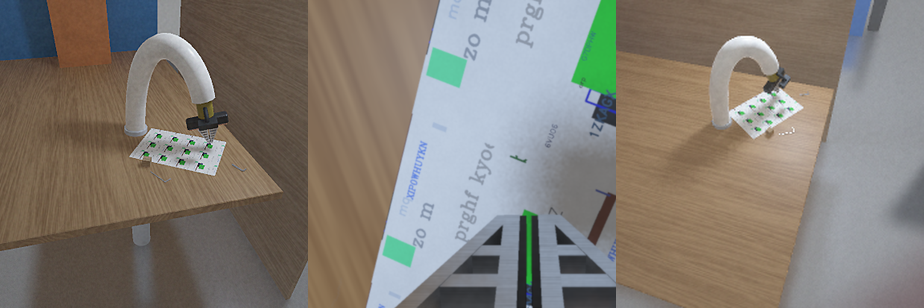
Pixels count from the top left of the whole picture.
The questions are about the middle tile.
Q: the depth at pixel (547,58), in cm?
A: 11.7 cm
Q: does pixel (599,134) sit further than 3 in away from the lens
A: Yes
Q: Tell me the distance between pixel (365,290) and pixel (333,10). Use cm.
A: 9.5 cm
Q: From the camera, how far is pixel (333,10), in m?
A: 0.136 m
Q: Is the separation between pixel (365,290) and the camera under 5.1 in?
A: No
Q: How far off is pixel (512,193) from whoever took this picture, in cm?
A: 13.3 cm
